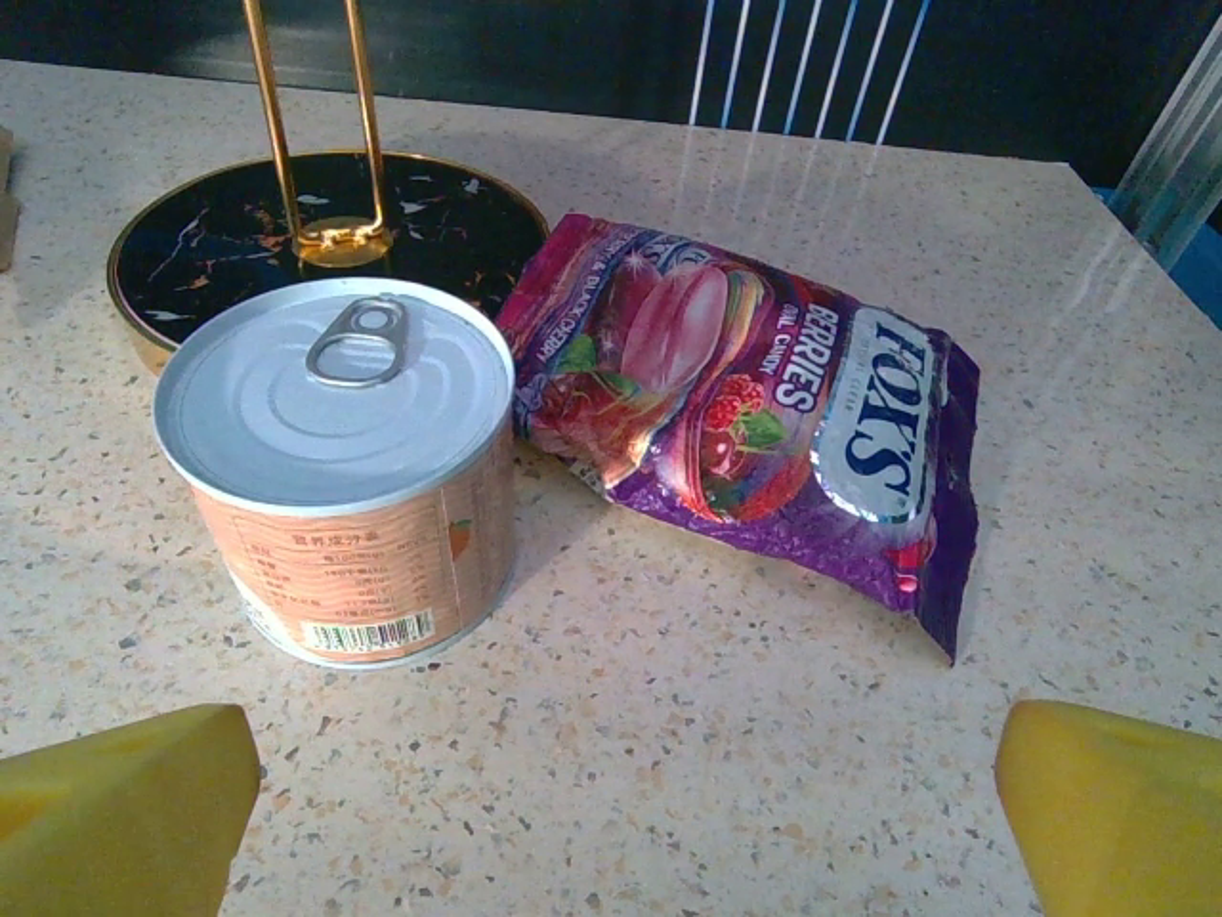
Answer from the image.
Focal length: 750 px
Input: Tell me the actual length of the purple candy bag at (760,411). In cm, please. Answer in a sentence.
Output: That's around 16.3 cm.
Input: Guess how far the purple candy bag at (760,411) is from the lens. In cm, please. Tell me briefly.
Output: 21.0 cm.
